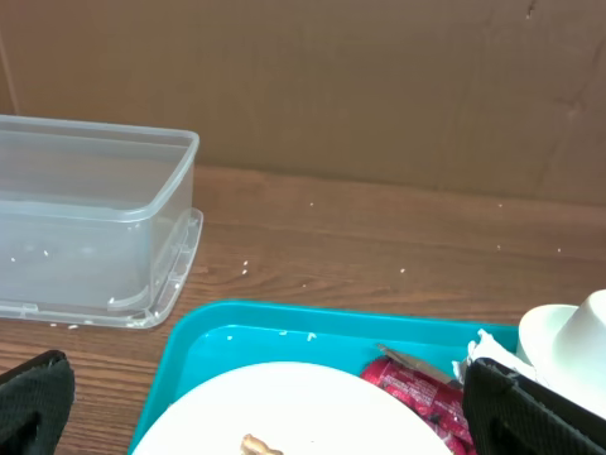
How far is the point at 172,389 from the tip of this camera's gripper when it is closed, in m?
0.206

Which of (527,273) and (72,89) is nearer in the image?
(527,273)

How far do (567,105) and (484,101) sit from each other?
106 millimetres

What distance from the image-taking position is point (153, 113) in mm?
587

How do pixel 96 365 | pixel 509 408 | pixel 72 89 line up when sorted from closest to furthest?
pixel 509 408 < pixel 96 365 < pixel 72 89

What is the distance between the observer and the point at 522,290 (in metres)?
0.428

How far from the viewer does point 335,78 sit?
554mm

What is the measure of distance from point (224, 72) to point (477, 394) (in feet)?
1.789

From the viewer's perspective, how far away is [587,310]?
27.0cm

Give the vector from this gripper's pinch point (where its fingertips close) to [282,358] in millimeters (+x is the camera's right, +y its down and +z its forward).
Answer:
(-8, 65, 215)

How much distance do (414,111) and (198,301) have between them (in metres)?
0.393

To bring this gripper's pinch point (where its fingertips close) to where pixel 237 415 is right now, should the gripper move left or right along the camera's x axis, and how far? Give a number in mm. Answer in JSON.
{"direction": "left", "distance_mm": 31}

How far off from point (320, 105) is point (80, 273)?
0.389m

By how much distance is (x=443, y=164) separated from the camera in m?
0.609

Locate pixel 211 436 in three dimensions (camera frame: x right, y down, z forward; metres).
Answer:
(-0.053, 0.121, 0.233)

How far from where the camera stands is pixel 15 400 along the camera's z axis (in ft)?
0.231

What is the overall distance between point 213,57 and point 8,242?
368mm

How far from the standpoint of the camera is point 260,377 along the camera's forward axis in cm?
26.5

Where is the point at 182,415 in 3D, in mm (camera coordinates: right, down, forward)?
(-71, 110, 233)

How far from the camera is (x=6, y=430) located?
2.69 inches

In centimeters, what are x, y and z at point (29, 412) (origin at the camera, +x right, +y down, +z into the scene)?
(-5.3, 3.6, 7.5)

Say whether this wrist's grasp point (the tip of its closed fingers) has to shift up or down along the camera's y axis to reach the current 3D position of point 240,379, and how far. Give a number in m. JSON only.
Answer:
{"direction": "down", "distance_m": 0.064}

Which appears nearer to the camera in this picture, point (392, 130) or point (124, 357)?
point (124, 357)

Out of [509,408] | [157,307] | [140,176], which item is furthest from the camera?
[140,176]

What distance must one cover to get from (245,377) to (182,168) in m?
0.176

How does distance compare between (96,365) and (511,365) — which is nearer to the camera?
(511,365)

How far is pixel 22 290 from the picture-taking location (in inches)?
12.33
